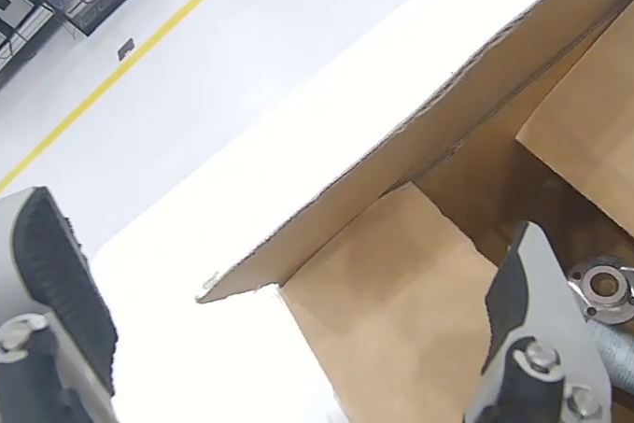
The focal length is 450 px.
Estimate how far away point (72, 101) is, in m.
2.407
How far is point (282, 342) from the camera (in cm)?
48.9
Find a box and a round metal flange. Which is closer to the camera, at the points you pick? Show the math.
Box: at (621, 118), depth: about 26.8 cm
Round metal flange: at (612, 289), depth: about 33.9 cm
Compare the depths: 26.8 < 33.9
Answer: box
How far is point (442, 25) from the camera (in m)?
0.547
